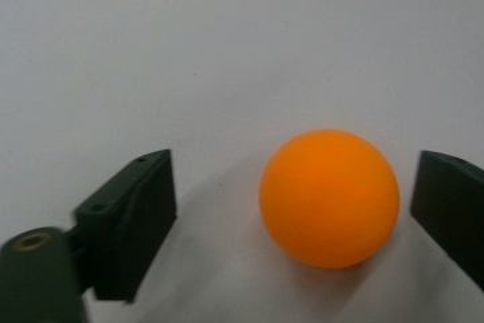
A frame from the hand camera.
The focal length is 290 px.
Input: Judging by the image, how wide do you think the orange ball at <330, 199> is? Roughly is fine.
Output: 4 cm
